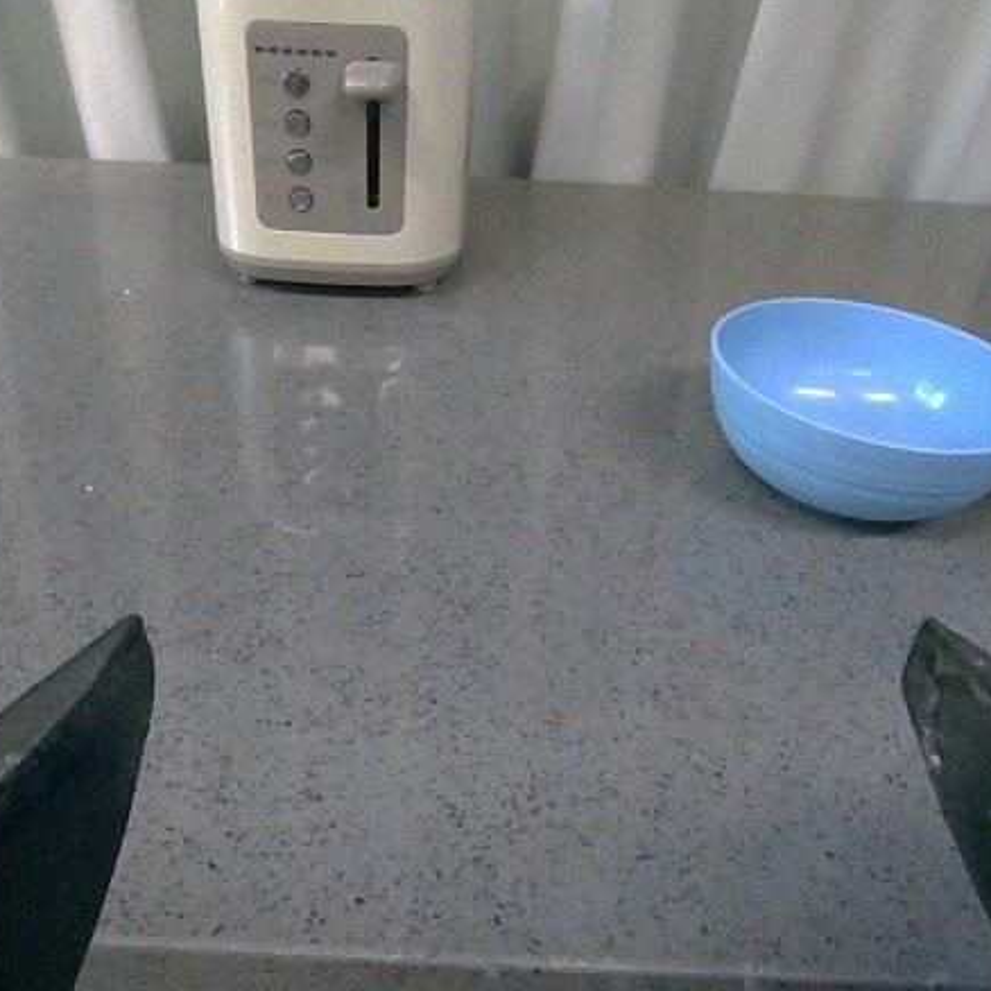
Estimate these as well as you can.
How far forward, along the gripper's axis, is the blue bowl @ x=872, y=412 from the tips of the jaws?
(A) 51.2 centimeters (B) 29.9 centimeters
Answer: (B) 29.9 centimeters
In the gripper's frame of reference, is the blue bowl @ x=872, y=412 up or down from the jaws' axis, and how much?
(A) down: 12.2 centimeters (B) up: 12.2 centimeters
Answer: (A) down: 12.2 centimeters
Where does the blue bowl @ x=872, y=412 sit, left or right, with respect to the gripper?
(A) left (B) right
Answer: (B) right
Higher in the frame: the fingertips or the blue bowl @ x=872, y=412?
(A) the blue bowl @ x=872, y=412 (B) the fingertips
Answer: (A) the blue bowl @ x=872, y=412
